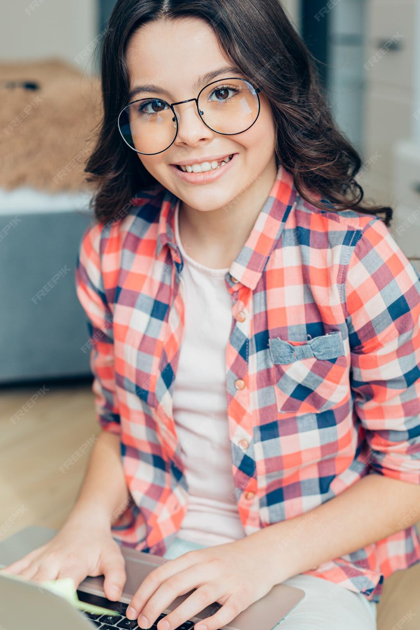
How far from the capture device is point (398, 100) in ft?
9.22

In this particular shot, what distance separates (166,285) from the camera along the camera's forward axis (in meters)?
0.94

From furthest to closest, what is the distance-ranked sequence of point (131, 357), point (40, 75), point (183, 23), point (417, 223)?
point (40, 75) > point (417, 223) > point (131, 357) > point (183, 23)

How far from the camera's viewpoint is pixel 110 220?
1004 mm

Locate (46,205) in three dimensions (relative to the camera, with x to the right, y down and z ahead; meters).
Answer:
(-0.37, -0.25, 1.78)

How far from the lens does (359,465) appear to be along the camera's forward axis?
937mm

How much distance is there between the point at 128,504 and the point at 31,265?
89 cm

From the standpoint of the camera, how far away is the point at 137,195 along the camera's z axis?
1.02 m

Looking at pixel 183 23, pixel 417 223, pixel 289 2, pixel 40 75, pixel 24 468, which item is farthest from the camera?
pixel 289 2

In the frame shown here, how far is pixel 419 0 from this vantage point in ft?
8.46

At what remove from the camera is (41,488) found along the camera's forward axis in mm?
1532

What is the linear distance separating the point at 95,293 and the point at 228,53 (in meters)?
0.35

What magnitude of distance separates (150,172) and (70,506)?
30.3 inches

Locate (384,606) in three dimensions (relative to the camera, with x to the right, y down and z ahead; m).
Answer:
(0.25, 0.42, 1.15)

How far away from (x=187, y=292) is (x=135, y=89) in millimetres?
241

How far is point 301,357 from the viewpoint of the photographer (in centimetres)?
85

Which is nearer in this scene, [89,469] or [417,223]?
[89,469]

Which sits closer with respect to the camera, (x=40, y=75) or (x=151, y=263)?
(x=151, y=263)

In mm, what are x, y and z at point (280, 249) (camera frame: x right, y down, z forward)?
(77, -71, 866)

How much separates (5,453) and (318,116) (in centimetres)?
109

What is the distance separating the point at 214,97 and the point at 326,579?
1.75 feet

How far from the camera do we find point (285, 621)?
0.80 meters

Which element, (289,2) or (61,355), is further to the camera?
(289,2)
